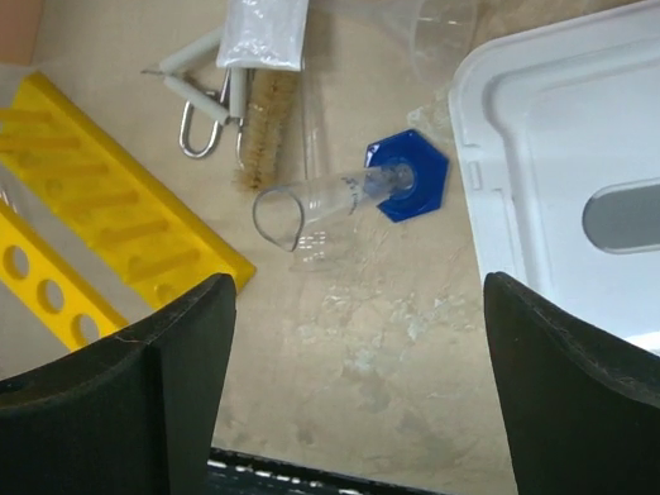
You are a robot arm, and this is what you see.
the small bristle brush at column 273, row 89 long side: 77 mm.
